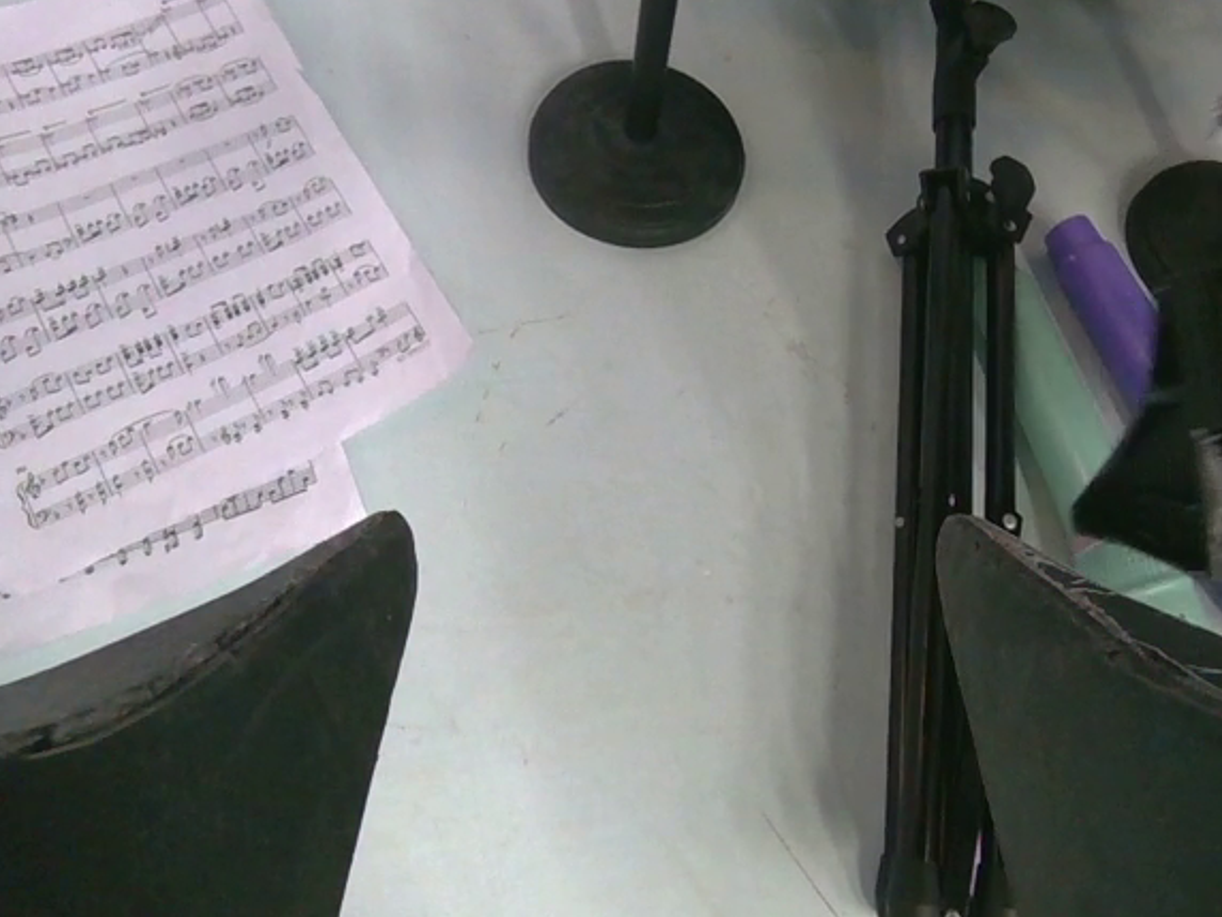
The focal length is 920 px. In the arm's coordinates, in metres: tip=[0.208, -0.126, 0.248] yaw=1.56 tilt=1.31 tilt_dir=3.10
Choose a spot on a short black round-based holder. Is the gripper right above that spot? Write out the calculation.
Short black round-based holder: at (633, 131)
Spot straight below the gripper: (593, 718)
Gap right in the image ~ 0.008 m
Gap up in the image ~ 0.278 m
Image right, in the arm's axes = (cos(yaw), sin(yaw)) = (cos(1.56), sin(1.56)) = (0.011, 1.000)
Image up, in the arm's axes = (-sin(yaw), cos(yaw)) = (-1.000, 0.011)
Move = gap right * image right + gap up * image up = 0.008 * (0.011, 1.000) + 0.278 * (-1.000, 0.011) = (-0.278, 0.011) m
New position = tip + move = (0.208, -0.126) + (-0.278, 0.011) = (-0.070, -0.115) m
Length of the move = sqrt((-0.278)**2 + 0.011**2) = 0.278 m
Lined up (within 0.02 m)? 0.278 >= 0.02, so no
